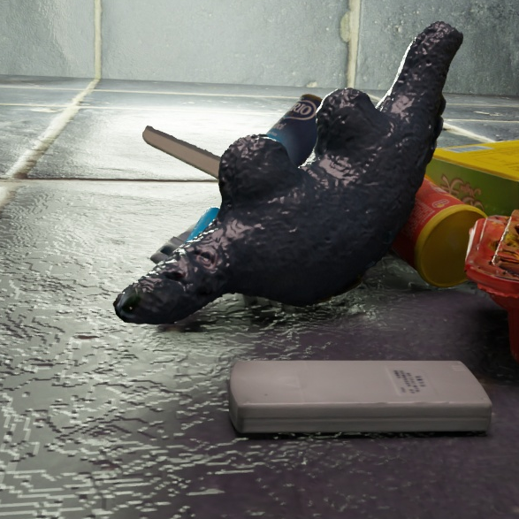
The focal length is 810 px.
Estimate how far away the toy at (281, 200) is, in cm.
59.4
